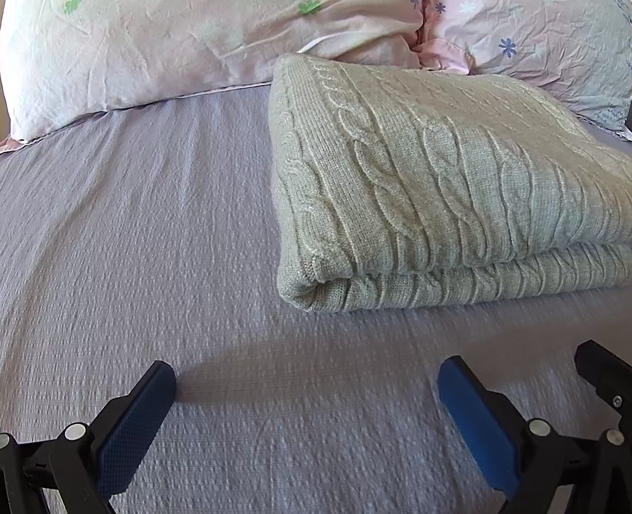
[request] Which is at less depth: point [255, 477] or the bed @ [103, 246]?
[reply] It looks like point [255, 477] is nearer.
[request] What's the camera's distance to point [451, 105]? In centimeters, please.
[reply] It's 13.2 cm away.
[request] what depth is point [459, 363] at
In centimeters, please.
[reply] Close to 9.9 cm.
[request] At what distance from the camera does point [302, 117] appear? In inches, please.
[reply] Roughly 4.9 in from the viewpoint.
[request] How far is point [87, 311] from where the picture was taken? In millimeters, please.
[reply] The depth is 124 mm.
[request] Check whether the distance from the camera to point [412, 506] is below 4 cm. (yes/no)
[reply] no
